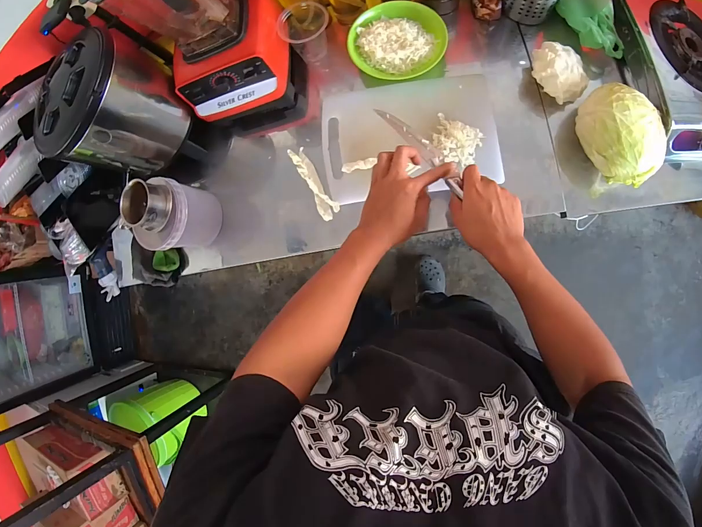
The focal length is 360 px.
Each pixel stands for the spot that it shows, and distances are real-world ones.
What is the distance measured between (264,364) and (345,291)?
0.137m

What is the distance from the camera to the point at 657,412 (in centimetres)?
112.8

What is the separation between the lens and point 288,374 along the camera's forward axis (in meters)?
0.365

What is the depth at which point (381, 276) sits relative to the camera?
1.356m

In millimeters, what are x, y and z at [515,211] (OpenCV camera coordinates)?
(222, -72, 444)

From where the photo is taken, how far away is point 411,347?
0.424 meters

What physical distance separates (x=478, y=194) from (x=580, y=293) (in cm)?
113.4

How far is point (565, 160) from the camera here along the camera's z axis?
1.794 feet

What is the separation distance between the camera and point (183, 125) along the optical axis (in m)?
0.589

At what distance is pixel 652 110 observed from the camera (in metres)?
0.384

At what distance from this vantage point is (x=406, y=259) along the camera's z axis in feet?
4.426

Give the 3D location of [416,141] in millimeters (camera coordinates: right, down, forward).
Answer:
(101, -195, 536)

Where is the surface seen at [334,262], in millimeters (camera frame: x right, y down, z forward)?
(-21, -1, 455)

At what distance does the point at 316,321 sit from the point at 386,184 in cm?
21.7

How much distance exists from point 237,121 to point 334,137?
0.241 m

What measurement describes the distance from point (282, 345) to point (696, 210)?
5.915 ft

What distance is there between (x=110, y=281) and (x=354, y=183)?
2.538 ft

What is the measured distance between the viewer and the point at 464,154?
0.553m
